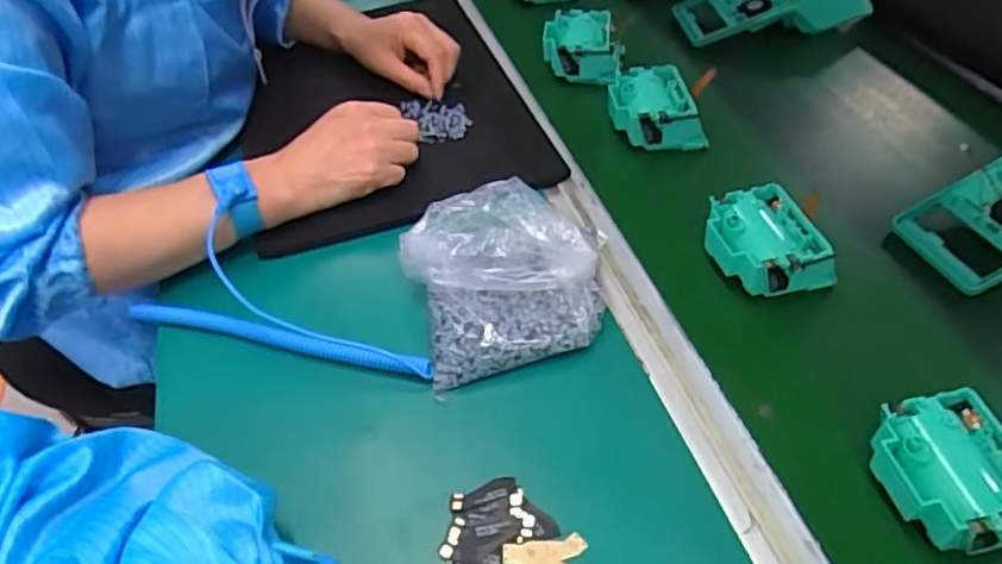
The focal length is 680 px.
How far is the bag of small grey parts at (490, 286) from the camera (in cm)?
46.2
